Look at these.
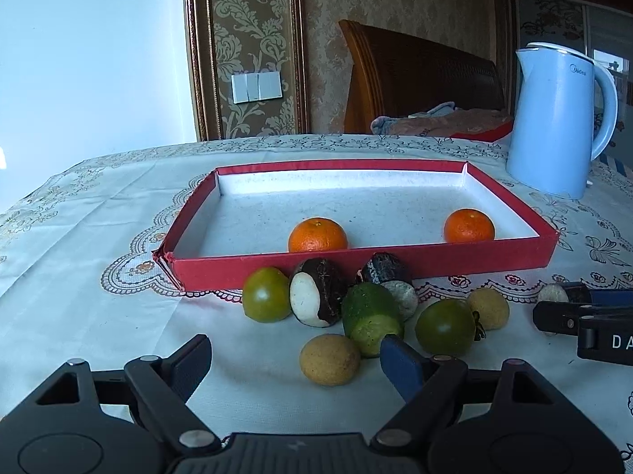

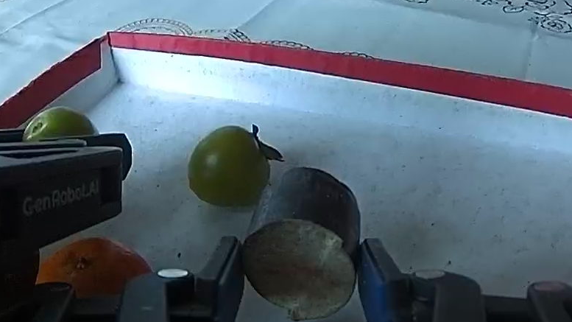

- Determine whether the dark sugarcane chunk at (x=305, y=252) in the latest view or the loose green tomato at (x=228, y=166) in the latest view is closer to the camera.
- Comparing the dark sugarcane chunk at (x=305, y=252) in the latest view with the loose green tomato at (x=228, y=166) in the latest view, the nearer to the camera is the dark sugarcane chunk.
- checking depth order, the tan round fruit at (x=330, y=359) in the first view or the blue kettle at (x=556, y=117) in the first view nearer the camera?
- Out of the tan round fruit at (x=330, y=359) in the first view and the blue kettle at (x=556, y=117) in the first view, closest to the camera is the tan round fruit.
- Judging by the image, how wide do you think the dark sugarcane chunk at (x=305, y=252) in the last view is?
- Width-wise, the dark sugarcane chunk at (x=305, y=252) in the last view comes in at 28 mm.
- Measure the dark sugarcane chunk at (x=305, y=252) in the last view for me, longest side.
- The longest visible dimension of the dark sugarcane chunk at (x=305, y=252) in the last view is 41 mm.
